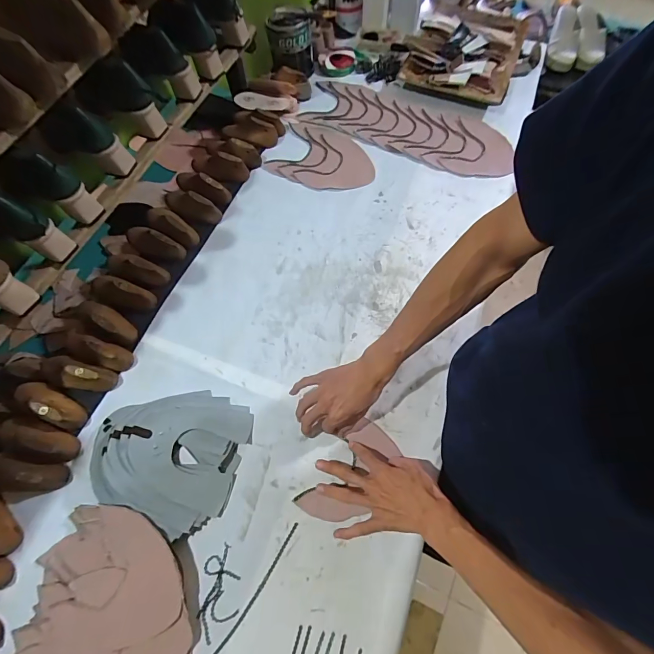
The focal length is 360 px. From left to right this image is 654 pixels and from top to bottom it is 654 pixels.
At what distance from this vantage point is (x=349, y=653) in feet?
1.677

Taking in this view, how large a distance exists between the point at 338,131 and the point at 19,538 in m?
0.981

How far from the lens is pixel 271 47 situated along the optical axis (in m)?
0.890

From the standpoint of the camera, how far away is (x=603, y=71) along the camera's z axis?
0.788 ft

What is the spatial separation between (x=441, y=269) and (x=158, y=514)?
0.528 m

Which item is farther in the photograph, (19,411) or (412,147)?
(412,147)

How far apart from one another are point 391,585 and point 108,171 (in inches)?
33.71

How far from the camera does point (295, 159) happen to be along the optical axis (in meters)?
0.845

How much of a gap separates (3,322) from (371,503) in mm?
646

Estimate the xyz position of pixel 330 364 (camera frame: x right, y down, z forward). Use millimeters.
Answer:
(9, 66, 667)

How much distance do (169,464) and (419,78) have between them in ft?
3.282

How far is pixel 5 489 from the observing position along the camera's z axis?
609 millimetres

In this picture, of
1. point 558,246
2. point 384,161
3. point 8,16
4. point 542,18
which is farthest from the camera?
point 542,18

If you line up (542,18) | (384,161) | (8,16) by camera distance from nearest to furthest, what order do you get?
(8,16) → (384,161) → (542,18)

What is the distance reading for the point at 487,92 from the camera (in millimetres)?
849

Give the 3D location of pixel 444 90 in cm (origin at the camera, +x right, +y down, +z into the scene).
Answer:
(29.0, -58.4, 85.9)

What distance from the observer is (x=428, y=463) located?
1.933 feet

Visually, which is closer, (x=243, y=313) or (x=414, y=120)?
(x=243, y=313)

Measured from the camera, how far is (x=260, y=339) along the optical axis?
0.693 metres

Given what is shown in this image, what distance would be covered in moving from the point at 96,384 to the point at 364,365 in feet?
1.535

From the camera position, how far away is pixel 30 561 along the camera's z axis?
58.2 cm

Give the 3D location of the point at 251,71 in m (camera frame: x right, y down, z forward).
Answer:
(-0.202, -0.689, 0.960)

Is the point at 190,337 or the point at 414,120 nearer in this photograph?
the point at 190,337
